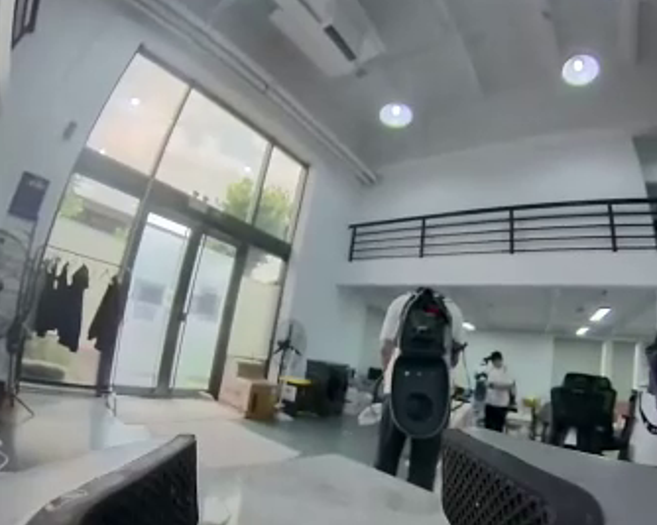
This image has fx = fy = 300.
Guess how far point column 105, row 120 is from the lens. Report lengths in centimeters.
295.4 cm from the camera.
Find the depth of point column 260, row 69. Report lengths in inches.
About 157.7 in from the camera.
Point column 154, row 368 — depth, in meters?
Around 3.383 m.
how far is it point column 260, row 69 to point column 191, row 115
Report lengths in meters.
Just about 1.205 m.
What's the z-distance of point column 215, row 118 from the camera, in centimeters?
Point column 215, row 118 sits about 424.4 cm away.
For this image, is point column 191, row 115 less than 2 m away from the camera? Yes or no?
No.
